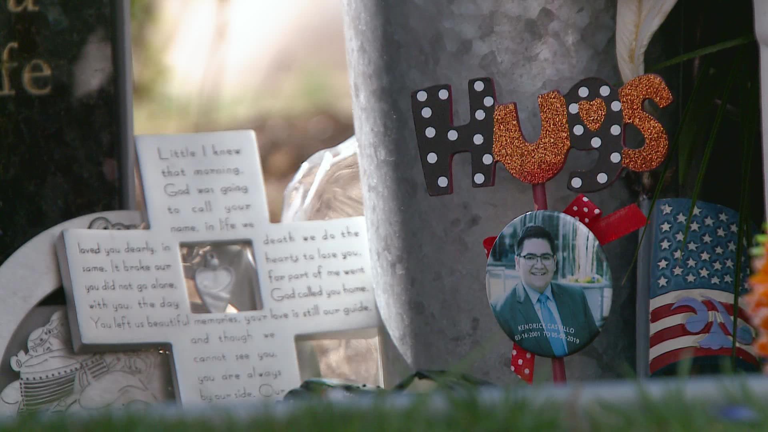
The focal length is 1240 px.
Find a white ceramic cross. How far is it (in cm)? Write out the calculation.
Position in the image: (207, 214)
Endpoints: (57, 244), (375, 306)
Apparent size = √((375 - 57)² + (306 - 244)²) = 324 px
Physical size ≈ 20.9 cm
Distance from the camera = focal length × physical size / apparent size = 1240 × 20.9 / 324 = 80.0 cm
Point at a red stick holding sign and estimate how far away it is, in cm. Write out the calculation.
Position in the image: (535, 167)
Endpoints: (540, 95), (561, 381)
Apparent size = √((561 - 540)² + (381 - 95)²) = 287 px
Physical size ≈ 15.2 cm
Distance from the camera = focal length × physical size / apparent size = 1240 × 15.2 / 287 = 65.7 cm
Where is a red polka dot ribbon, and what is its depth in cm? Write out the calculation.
Position in the image: (604, 236)
Endpoints: (511, 370), (633, 204)
Apparent size = √((633 - 511)² + (370 - 204)²) = 206 px
Physical size ≈ 10.9 cm
Distance from the camera = focal length × physical size / apparent size = 1240 × 10.9 / 206 = 65.6 cm
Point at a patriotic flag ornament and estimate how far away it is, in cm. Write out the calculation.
Position in the image: (696, 287)
Endpoints: (690, 200), (701, 364)
Apparent size = √((701 - 690)² + (364 - 200)²) = 164 px
Physical size ≈ 9.1 cm
Distance from the camera = focal length × physical size / apparent size = 1240 × 9.1 / 164 = 68.8 cm
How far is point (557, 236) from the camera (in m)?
0.65
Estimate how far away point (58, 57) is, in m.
0.82
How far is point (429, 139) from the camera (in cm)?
67.4
